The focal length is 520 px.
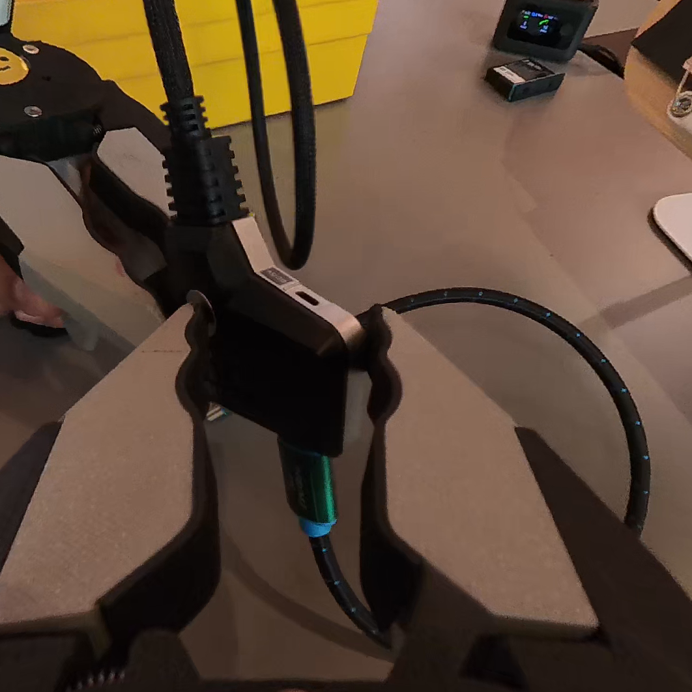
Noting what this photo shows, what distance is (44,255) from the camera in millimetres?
154

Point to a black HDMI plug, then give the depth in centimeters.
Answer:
[207,252], 13.7 centimeters

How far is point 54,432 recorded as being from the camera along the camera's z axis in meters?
0.085

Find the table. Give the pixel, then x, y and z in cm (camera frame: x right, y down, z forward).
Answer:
[512,211], at (11.2, -9.2, 38.2)

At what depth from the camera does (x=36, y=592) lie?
6.0cm

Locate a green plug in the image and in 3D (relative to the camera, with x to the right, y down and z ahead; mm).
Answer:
[305, 482], at (-13, 42, 157)

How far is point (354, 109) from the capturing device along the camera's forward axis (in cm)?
43.6

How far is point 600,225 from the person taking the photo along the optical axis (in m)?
0.385

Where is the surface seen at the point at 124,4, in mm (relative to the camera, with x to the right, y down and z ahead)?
(-127, -192, 291)

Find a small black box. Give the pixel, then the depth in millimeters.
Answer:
(522,76), 477 millimeters

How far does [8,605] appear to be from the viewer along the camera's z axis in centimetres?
5.8

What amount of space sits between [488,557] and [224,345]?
0.097 metres

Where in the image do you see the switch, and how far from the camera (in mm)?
[275, 374], 141 mm

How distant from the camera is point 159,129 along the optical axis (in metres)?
0.210

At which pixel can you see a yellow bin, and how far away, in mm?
[207,21], 325 mm

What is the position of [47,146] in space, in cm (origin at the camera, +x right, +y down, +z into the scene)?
(-11.4, -7.5, 19.0)

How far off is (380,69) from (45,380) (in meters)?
0.393

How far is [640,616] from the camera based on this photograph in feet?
0.218

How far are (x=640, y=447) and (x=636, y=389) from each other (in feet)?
0.141
